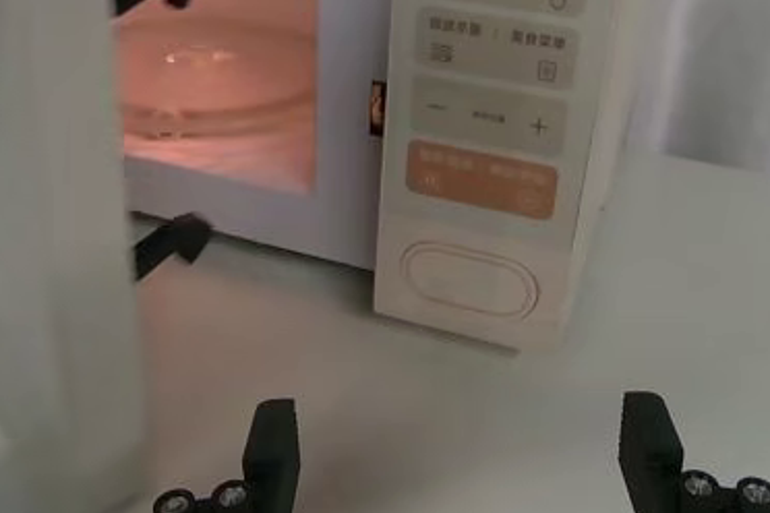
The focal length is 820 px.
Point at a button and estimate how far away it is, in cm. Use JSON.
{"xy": [470, 278], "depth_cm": 33.1}
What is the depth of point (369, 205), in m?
0.352
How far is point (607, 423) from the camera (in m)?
0.325
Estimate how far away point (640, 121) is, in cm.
64.2
